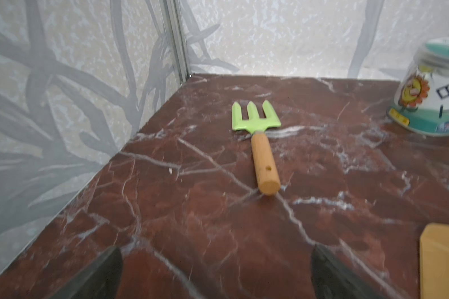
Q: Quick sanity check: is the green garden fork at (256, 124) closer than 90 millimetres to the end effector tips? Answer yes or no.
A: no
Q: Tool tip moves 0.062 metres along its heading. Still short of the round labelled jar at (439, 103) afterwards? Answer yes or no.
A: yes
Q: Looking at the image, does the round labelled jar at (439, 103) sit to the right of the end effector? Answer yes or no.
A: yes
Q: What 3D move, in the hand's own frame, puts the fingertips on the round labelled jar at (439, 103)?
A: right 259 millimetres, up 32 millimetres, forward 154 millimetres
